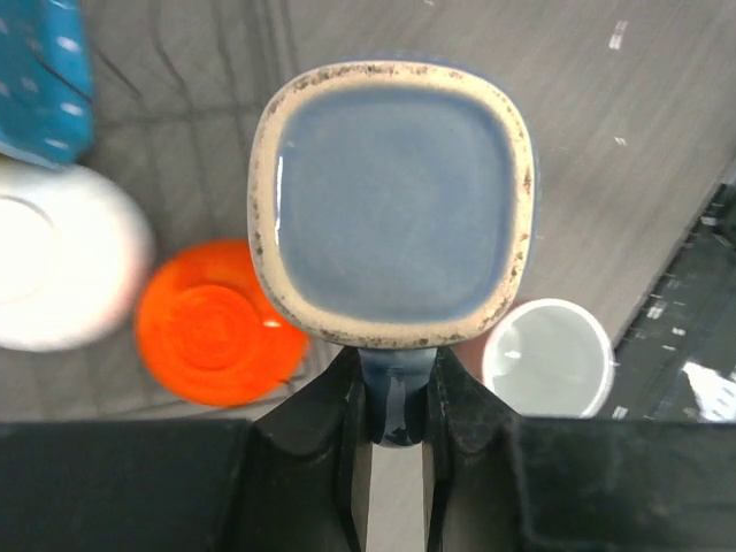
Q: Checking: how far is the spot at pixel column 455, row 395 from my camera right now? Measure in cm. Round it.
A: 9 centimetres
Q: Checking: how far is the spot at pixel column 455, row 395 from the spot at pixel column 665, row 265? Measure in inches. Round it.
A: 16 inches
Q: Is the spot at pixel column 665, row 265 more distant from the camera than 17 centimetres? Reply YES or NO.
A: YES
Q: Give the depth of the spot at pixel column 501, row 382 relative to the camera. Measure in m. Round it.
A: 0.34 metres
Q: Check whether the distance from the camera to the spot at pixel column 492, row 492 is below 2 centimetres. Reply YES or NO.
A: NO
